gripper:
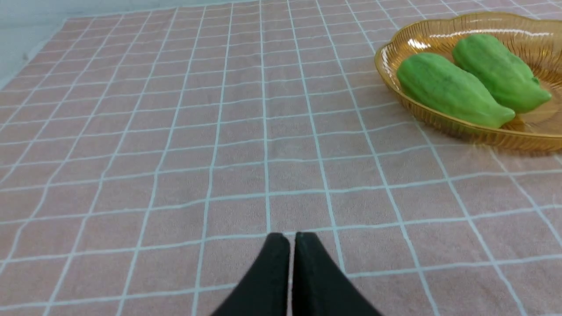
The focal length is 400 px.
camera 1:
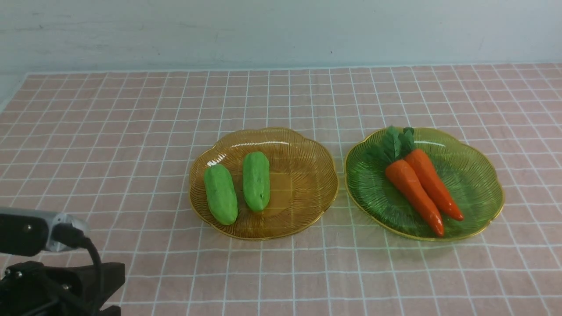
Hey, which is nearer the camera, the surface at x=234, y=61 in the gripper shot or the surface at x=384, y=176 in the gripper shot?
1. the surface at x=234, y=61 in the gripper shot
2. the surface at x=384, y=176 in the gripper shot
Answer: 2
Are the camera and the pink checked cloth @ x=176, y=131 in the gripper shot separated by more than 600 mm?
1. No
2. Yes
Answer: 1
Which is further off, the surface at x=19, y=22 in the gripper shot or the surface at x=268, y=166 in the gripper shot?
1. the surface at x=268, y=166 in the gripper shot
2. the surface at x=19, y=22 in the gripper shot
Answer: 2
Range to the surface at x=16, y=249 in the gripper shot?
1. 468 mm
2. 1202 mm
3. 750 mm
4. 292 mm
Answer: 4
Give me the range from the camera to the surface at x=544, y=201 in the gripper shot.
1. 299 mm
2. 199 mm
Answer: 1
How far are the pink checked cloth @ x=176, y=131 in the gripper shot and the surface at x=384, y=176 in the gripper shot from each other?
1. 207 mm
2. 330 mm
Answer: 1
